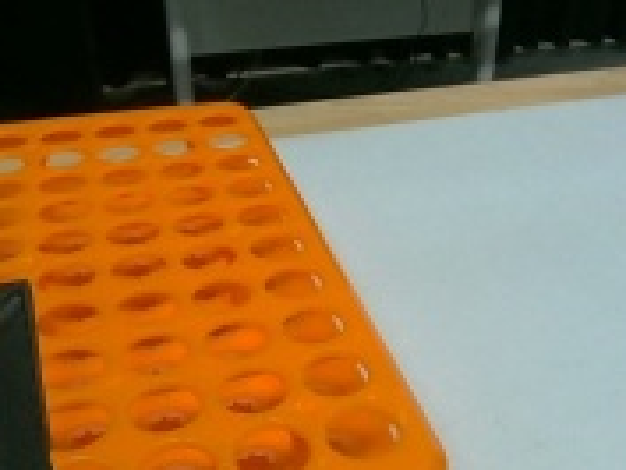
> Give the depth of the spot at pixel [221, 15] relative to the camera.
a. 44.5 in
b. 106.6 in
c. 68.9 in
d. 28.7 in
c
> Estimate the distance between the camera and the spot at pixel [22, 178].
a. 23.7 in
b. 3.0 in
c. 5.9 in
d. 11.9 in
d
> Can you tell how far the orange rack at [167, 372] is from the camera?
a. 30.2 in
b. 8.0 in
c. 15.6 in
b
> Which is at a greater distance from the camera, the spot at pixel [22, 100] or the spot at pixel [521, 432]?
a. the spot at pixel [22, 100]
b. the spot at pixel [521, 432]
a
